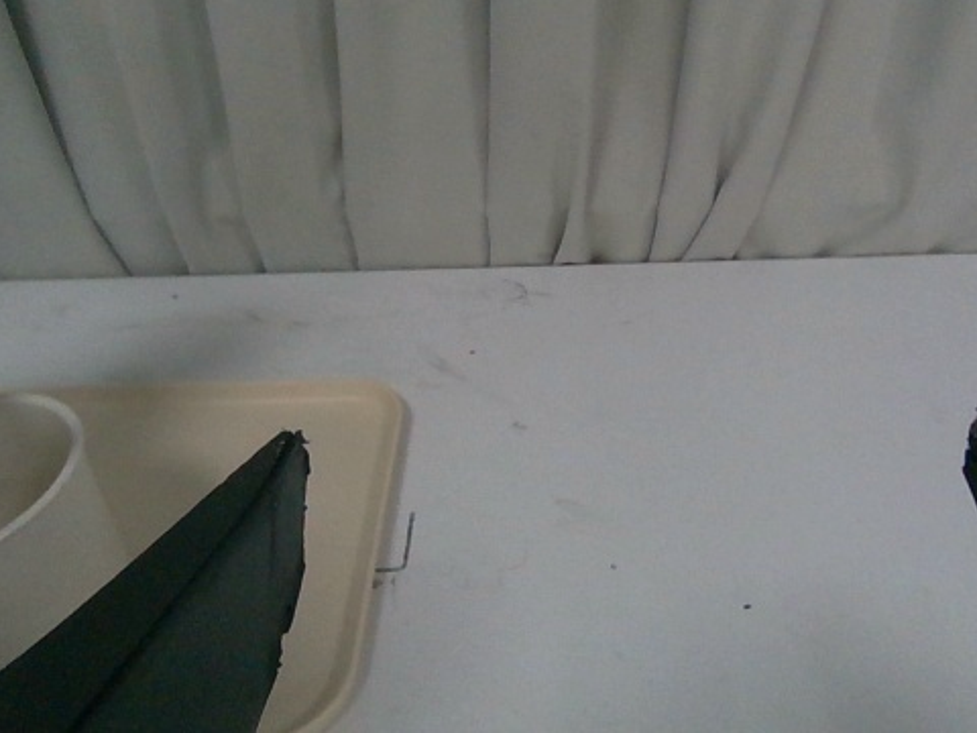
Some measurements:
Check: the plate at (353, 438) lies to the left of the end effector? Answer yes or no. yes
Give the depth of the plate at (353, 438) relative to the camera. Reply in plain English. 46.3 cm.
